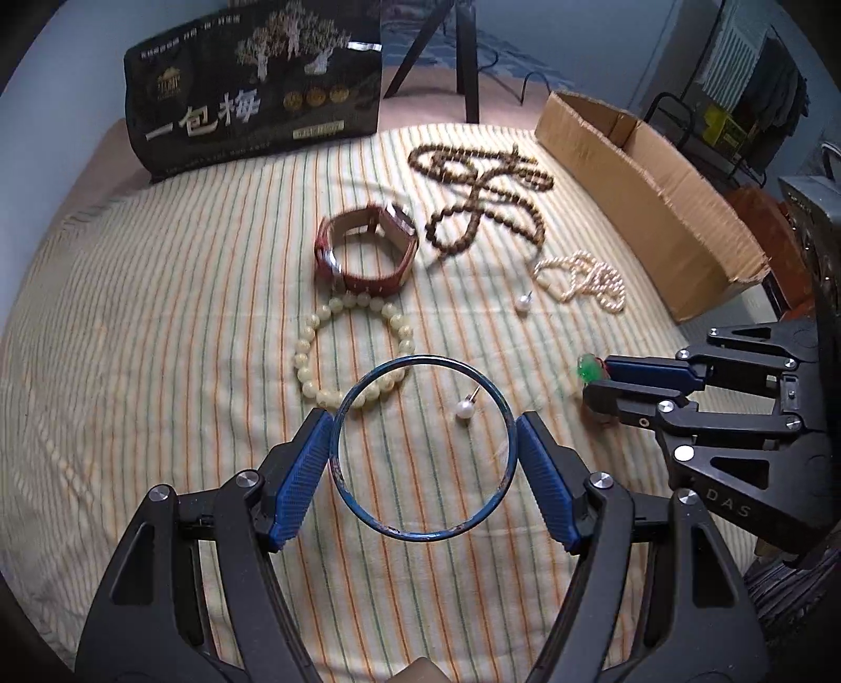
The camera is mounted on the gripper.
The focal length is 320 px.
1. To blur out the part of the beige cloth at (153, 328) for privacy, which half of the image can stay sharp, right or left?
Right
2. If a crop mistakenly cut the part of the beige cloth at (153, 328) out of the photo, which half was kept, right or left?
Right
